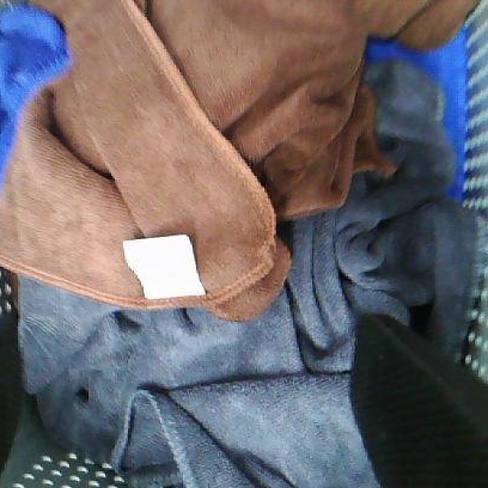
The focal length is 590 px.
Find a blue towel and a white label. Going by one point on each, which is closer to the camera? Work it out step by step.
Blue towel: at (18, 50), depth ≈ 31.7 cm
White label: at (164, 266), depth ≈ 24.5 cm
Depths: 24.5 < 31.7
Closer to the camera: white label
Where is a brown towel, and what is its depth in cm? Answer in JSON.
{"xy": [199, 99], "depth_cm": 23.9}
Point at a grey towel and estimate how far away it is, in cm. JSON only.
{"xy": [284, 421], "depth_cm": 25.6}
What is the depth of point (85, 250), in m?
0.254
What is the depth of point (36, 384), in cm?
32.9
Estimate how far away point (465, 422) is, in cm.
8.0
